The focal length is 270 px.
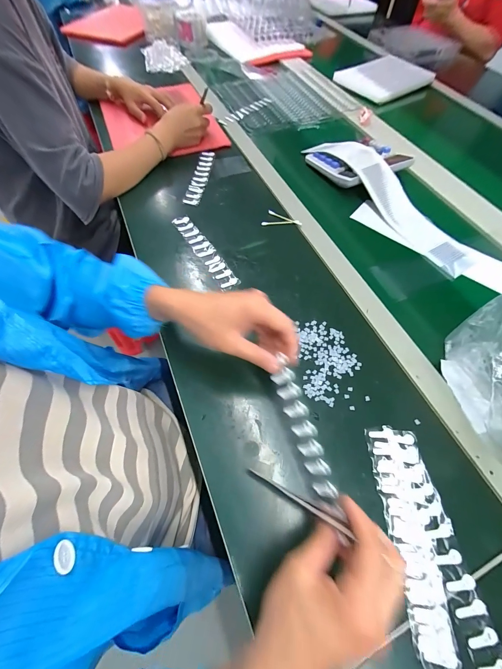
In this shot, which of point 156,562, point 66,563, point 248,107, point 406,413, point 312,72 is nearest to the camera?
point 66,563

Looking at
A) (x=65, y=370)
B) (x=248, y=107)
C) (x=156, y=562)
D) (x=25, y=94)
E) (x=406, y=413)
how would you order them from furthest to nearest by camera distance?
(x=248, y=107)
(x=25, y=94)
(x=406, y=413)
(x=156, y=562)
(x=65, y=370)

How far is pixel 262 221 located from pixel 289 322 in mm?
302

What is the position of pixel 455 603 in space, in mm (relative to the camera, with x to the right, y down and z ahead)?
(197, 259, 260)

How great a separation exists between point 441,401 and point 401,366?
6.4 cm

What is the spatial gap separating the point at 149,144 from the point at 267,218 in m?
0.308

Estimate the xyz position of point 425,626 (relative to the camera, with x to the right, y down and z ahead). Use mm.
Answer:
(161, 270, 249)

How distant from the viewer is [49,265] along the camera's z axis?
1.038ft

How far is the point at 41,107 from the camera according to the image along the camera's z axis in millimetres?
430

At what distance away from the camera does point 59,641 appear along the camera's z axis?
0.164 m

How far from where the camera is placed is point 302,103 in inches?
31.44

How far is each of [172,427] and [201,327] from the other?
0.239 meters

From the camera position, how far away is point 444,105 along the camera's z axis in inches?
36.99

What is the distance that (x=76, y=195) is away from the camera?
487 millimetres

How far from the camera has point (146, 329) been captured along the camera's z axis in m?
0.342

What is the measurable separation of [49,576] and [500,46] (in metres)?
2.003

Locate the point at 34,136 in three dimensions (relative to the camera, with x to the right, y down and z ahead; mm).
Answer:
(-353, -323, 440)

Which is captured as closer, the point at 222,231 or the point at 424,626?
the point at 424,626

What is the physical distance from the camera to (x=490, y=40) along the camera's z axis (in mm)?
1207

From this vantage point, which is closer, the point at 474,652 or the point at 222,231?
the point at 474,652

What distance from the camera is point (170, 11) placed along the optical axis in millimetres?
1000

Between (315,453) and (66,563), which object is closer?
(66,563)

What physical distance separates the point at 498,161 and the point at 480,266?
2.704ft
